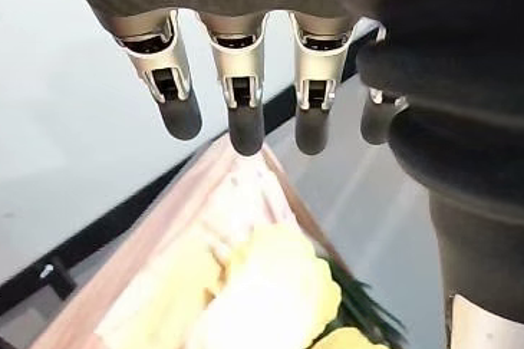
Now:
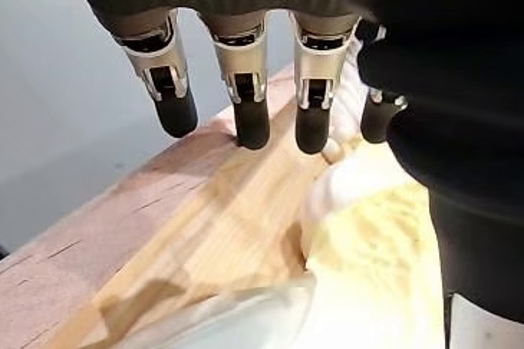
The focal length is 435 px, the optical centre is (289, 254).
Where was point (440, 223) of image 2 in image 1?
on the gripper
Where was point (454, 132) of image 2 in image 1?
on the gripper
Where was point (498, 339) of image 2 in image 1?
on the gripper
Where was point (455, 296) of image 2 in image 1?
on the gripper
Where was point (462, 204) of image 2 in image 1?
on the gripper
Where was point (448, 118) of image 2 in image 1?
on the gripper
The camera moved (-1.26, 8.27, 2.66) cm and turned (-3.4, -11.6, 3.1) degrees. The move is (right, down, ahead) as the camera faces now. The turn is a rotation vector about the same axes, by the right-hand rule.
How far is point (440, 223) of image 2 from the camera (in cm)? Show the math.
Same point in image 1: it moves with the camera, so can't triangulate
Depth by eye ≈ 8.2 cm
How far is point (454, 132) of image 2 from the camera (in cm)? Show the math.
Same point in image 1: it moves with the camera, so can't triangulate
Depth by eye ≈ 6.3 cm
